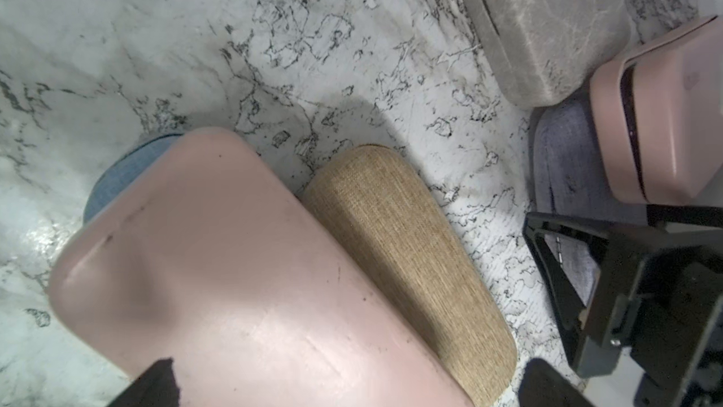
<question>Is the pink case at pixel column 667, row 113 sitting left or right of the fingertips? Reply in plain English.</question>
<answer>It's right for the pink case at pixel column 667, row 113.</answer>
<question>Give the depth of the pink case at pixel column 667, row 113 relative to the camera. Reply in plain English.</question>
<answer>The depth is 6.5 in.</answer>
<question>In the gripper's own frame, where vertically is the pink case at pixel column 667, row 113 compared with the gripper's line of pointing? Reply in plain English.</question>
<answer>1.3 in up relative to the gripper axis.</answer>
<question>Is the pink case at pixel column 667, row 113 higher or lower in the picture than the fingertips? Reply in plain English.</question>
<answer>In the picture, the pink case at pixel column 667, row 113 appears higher than the fingertips.</answer>
